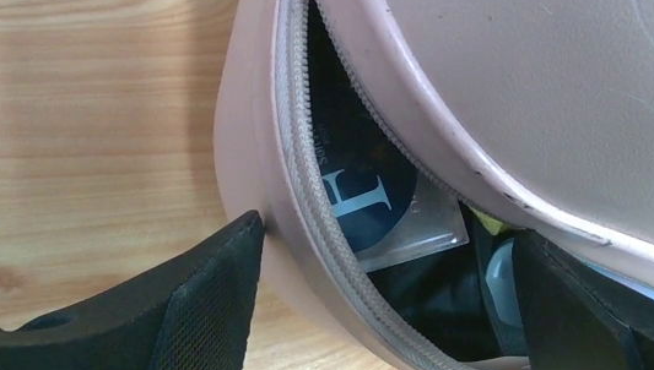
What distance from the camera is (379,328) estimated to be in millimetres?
132

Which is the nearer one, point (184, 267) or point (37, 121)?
point (184, 267)

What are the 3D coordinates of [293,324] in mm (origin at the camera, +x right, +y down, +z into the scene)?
(-14, 62, 244)

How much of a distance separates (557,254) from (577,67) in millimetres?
41

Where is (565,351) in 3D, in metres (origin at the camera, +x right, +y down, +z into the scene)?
(0.046, 0.032, 0.098)

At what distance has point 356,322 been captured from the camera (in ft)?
0.440

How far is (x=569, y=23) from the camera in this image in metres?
0.102

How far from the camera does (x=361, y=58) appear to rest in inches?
4.55

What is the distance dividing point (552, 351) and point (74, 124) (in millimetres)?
187

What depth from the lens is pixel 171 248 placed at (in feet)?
0.739

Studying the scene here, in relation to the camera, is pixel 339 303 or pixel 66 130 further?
pixel 66 130

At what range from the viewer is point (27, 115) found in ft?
0.681

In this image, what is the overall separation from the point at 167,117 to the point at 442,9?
0.495 feet

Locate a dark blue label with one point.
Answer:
[371, 202]

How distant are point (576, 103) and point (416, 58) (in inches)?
1.44

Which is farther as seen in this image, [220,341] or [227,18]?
[227,18]

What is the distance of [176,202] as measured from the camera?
0.227 metres

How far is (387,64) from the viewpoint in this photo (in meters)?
0.113
